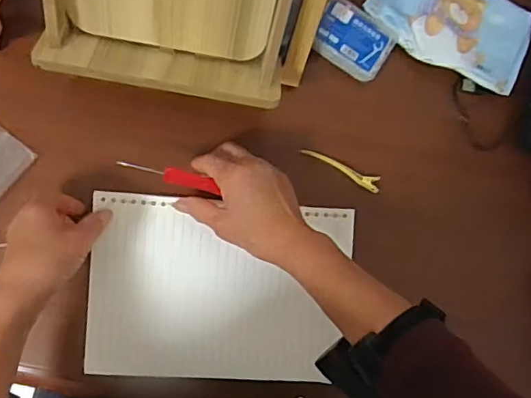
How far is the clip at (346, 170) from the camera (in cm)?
53.1
